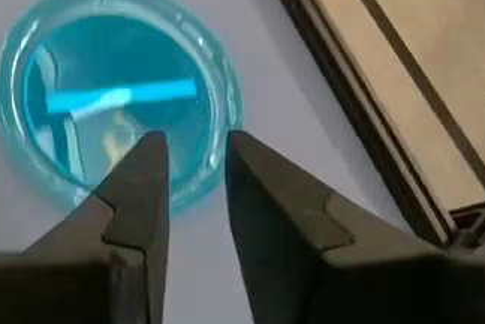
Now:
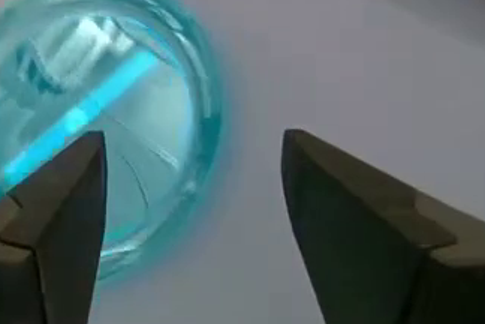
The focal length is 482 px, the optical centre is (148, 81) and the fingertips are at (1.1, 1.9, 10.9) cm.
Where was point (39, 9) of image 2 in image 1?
[121, 4]
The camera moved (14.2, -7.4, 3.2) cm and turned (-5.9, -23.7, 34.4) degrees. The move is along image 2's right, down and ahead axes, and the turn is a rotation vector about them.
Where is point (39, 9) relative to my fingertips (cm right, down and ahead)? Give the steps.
In image 1: (121, 4)
Lens distortion: small
Corrected for the turn = (121, 4) rotated by (5.9, 23.7, -34.4) degrees = (258, -80)
Parallax in x = 258 - 39 = 219 px
Pixels from centre = 258 - 148 = 110 px
Depth = (focal length * move right - pixels from centre * move ahead) / parallax = (482 * 14.2 - 110 * 3.2) / 219 = (6844.4 - 352) / 219 = 6492.4 / 219 = 29.6 cm
Right of the camera = (x - centre x) * depth / focal length = (39 - 148) * 29.6 / 482 = -6.7 cm
Down from the camera = (y - centre y) * depth / focal length = (9 - 81) * 29.6 / 482 = -4.4 cm
From the fingertips = (right, down, depth) - fingertips = (-6.7, -4.4, 29.6) - (1.1, 1.9, 10.9) = (-7.8, -6.3, 18.7) cm
If I closed now, would that point be between the fingertips? no
